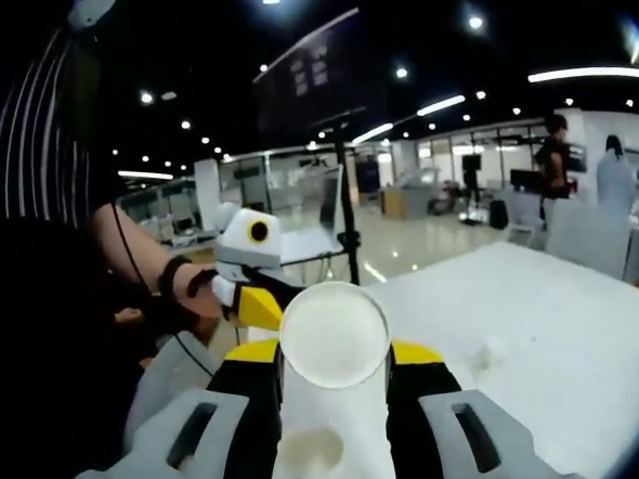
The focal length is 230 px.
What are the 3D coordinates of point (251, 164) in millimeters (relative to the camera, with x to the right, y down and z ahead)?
(-2063, -2271, 6498)

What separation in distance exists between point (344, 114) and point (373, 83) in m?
0.119

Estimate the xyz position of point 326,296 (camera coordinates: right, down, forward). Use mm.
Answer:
(3, 29, 114)

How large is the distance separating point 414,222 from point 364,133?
2750mm

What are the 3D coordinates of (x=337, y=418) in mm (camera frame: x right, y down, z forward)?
(24, 291, 289)

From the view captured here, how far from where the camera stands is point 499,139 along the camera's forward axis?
4164mm

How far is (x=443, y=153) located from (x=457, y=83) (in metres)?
2.413

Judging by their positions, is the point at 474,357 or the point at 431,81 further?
the point at 431,81

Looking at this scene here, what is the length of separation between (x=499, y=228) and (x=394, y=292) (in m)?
4.332

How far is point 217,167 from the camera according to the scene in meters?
6.494

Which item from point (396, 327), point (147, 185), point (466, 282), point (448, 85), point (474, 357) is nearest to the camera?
point (474, 357)

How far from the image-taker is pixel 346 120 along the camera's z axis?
584mm

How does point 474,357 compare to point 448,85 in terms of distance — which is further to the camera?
point 448,85

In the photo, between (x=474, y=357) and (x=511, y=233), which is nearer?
(x=474, y=357)

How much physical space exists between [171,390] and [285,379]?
0.741ft

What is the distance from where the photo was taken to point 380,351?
0.096 m

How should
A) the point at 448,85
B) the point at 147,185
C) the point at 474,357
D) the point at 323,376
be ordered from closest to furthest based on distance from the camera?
the point at 323,376 < the point at 474,357 < the point at 448,85 < the point at 147,185

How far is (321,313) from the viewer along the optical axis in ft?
0.358

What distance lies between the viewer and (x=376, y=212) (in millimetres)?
6162

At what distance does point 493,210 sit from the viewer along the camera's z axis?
356.1cm

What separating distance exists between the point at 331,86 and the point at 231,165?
6826 mm

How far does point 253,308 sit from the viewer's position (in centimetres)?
19.4

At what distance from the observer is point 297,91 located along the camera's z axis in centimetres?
65.1
